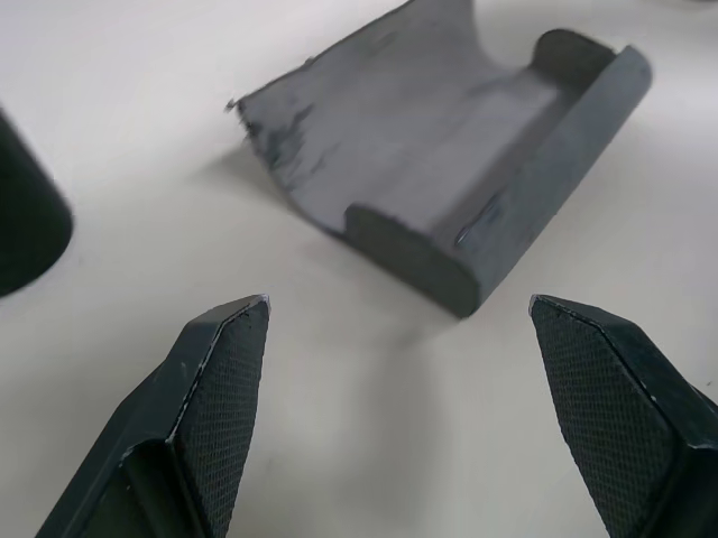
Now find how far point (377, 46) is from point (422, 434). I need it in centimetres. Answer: Around 17.3 centimetres.
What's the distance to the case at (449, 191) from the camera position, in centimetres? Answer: I'd estimate 18.7 centimetres.
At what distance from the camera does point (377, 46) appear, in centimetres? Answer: Somewhere near 20.7 centimetres.
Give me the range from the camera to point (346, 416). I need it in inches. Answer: Approximately 5.1 inches.
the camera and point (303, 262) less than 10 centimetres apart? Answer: no
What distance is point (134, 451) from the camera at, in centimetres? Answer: The camera is 5.6 centimetres from point (134, 451).
